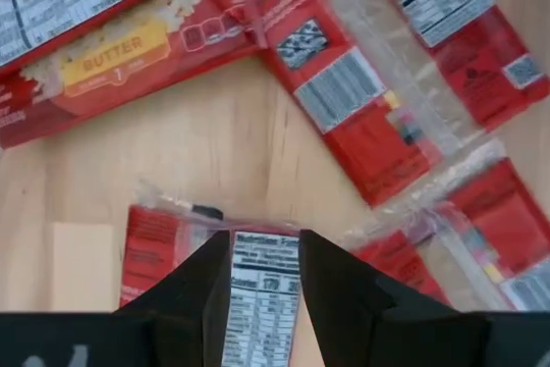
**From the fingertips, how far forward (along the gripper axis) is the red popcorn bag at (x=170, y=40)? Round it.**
3 inches

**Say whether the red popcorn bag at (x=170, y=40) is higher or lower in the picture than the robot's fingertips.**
higher

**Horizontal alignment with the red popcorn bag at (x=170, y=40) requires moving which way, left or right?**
left

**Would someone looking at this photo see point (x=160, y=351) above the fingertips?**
no

